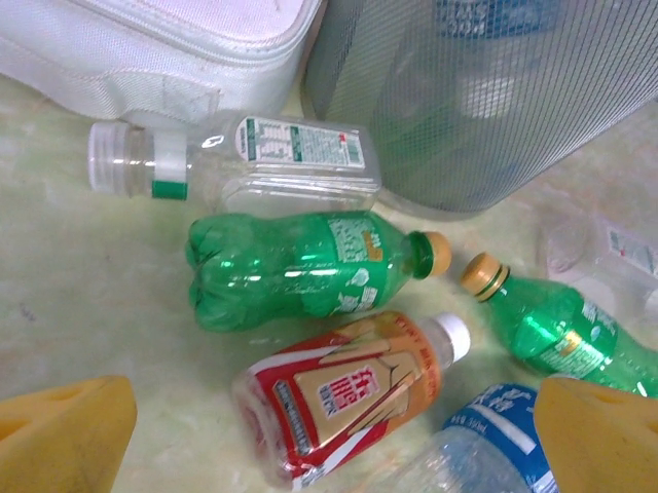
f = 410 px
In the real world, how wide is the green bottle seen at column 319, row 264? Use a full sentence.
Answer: Measured across, the green bottle seen at column 319, row 264 comes to 5.6 centimeters.
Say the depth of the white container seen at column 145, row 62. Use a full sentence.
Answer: Relative to the camera, the white container seen at column 145, row 62 sits at a depth of 21.5 centimeters.
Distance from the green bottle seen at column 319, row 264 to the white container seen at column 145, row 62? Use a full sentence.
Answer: A string stretched from the white container seen at column 145, row 62 to the green bottle seen at column 319, row 264 would measure 14.4 centimeters.
